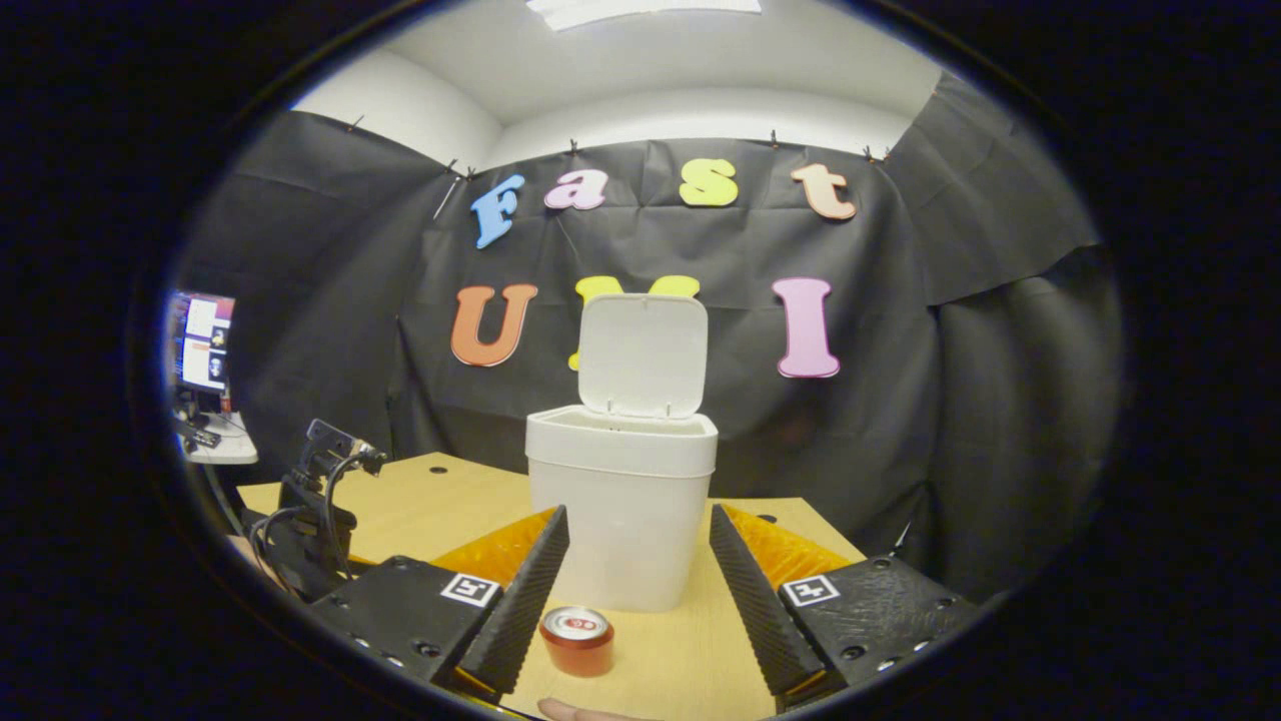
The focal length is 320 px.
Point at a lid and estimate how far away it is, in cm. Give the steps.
Location: (643, 336)
Opposite edges: (580, 350), (705, 359)
Apparent span = √((705 − 580)² + (359 − 350)²) = 125 px
True span ≈ 19.1 cm
Depth = focal length × true span / apparent span = 320 × 19.1 / 125 = 48.9 cm
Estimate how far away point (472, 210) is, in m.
1.02
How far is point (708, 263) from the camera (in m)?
0.84
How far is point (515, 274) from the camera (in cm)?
94.8
